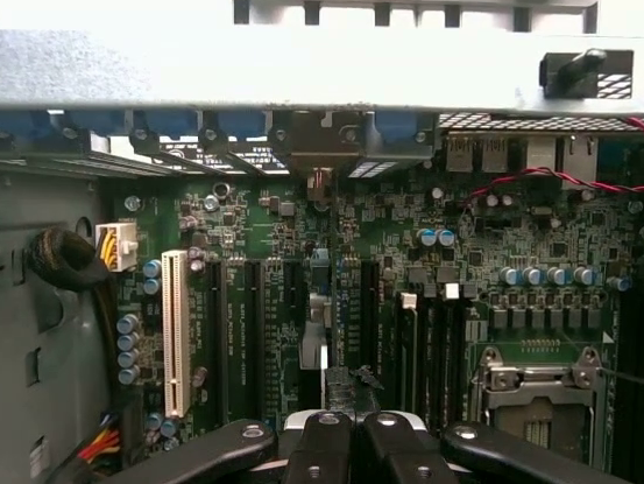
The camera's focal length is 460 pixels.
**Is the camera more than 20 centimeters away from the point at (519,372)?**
Yes

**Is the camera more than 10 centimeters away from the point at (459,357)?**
Yes

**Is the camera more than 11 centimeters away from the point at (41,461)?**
Yes

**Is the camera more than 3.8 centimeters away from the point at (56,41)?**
Yes

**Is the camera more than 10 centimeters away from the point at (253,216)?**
Yes

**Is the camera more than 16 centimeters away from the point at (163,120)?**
No

